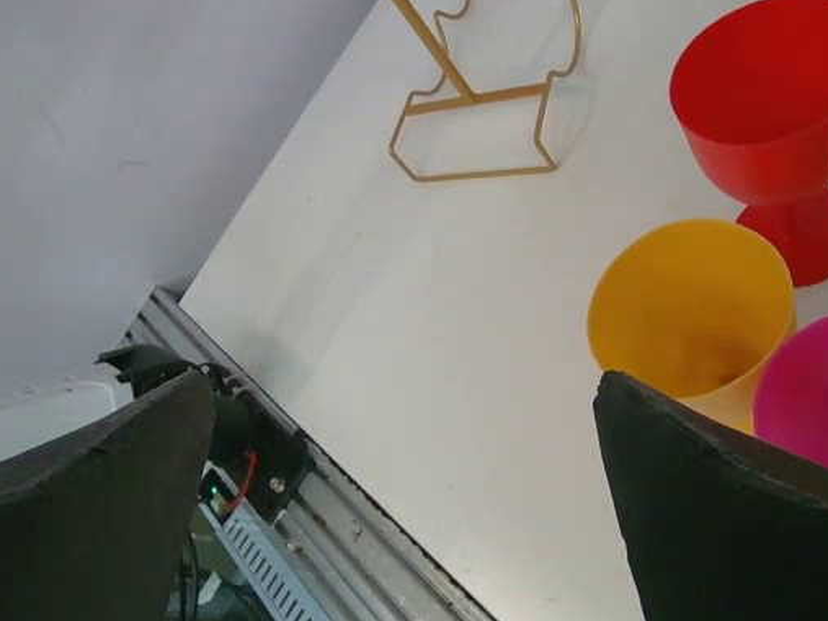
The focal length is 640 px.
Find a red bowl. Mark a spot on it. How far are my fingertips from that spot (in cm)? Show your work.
Where the fingertips would meet: at (402, 382), depth ≈ 14.9 cm
Red bowl: at (770, 85), depth ≈ 33.2 cm
Ahead = object depth - fingertip depth = 33.2 - 14.9 = 18.3 cm
Right of the fingertips ≈ 19.1 cm
Down from the fingertips ≈ -13.5 cm
Total distance = sqrt(ahead^2 + right^2 + down^2) = sqrt(18.3^2 + 19.1^2 + (-13.5)^2) = 29.7 cm
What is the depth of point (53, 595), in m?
0.081
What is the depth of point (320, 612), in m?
0.507
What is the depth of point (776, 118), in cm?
34.2
